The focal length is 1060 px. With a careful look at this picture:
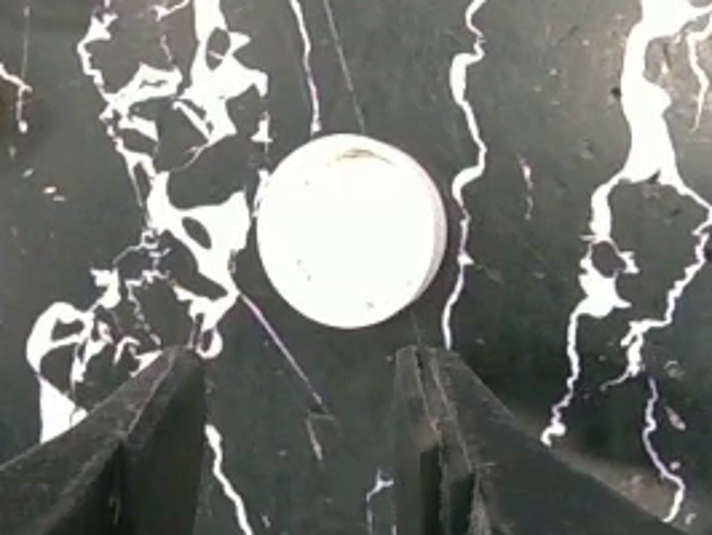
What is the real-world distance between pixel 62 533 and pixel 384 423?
15.7cm

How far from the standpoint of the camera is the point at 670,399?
0.210m

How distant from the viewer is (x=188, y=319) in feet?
0.820

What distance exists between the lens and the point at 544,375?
219 mm

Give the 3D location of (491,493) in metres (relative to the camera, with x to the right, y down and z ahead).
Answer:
(0.011, 0.019, 0.089)

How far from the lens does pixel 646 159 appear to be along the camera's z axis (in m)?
0.208

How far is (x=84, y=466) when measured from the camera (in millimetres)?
96

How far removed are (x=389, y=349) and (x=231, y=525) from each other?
5.9cm

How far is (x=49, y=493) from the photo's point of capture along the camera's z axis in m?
0.089

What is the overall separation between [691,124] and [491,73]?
0.042 m

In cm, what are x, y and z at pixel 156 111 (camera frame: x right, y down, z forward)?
(-4.7, -3.7, 24.9)

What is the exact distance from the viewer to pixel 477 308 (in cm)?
22.3

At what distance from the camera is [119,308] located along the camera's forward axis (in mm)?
257

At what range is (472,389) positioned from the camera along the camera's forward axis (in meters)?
0.122

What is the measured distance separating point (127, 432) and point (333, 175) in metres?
0.132

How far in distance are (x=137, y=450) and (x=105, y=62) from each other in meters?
0.169

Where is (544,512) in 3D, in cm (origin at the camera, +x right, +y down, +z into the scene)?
(1.5, 2.0, 8.5)
